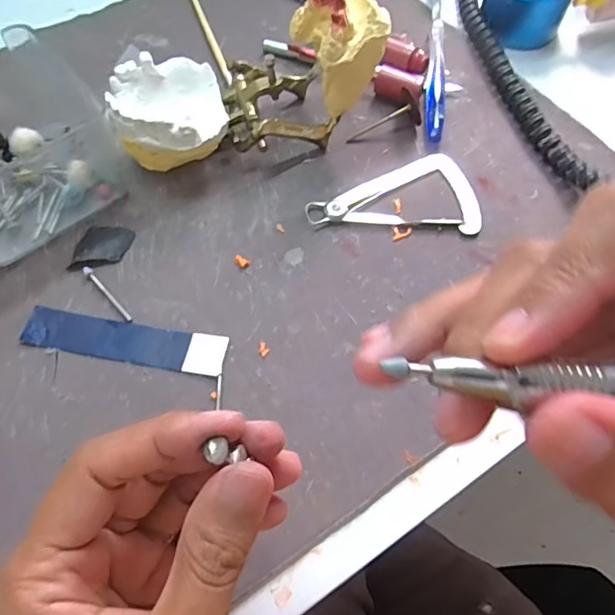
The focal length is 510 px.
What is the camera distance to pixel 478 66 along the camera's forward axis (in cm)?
36.0

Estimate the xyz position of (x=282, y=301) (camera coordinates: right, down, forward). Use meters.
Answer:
(-0.013, -0.003, 0.272)

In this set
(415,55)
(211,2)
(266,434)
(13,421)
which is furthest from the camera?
(211,2)

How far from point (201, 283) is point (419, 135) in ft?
0.558

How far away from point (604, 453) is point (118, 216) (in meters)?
0.269

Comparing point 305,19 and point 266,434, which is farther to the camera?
point 305,19

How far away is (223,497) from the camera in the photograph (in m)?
0.142

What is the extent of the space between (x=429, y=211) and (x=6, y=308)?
0.776 feet

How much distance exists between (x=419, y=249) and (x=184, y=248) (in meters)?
0.131

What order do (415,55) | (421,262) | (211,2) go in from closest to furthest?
1. (421,262)
2. (415,55)
3. (211,2)

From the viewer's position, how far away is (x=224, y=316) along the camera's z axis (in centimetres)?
26.7

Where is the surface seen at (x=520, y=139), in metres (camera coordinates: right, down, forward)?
(0.135, -0.106, 0.326)

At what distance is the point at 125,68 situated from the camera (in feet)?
0.944

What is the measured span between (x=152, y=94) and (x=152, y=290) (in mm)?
117

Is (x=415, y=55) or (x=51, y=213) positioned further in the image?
(x=415, y=55)

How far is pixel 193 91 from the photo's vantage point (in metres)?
0.305

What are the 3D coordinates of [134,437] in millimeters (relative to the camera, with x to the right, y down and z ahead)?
(-49, 37, 145)

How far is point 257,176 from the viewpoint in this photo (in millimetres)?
313

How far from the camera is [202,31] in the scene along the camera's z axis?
0.375 m

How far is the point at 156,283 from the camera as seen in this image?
0.276 metres

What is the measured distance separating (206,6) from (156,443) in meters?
0.363

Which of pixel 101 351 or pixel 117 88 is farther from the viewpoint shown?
pixel 117 88

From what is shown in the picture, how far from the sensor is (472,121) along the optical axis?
33.5 centimetres
